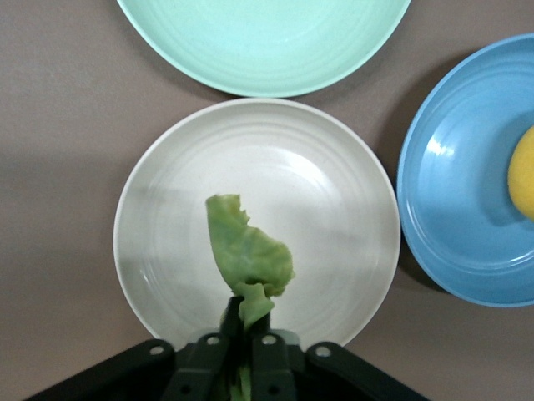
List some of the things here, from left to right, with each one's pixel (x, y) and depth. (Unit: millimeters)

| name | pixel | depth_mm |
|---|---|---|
| mint green plate | [249, 48] | 215 |
| white plate | [301, 176] | 232 |
| blue plate | [460, 223] | 249 |

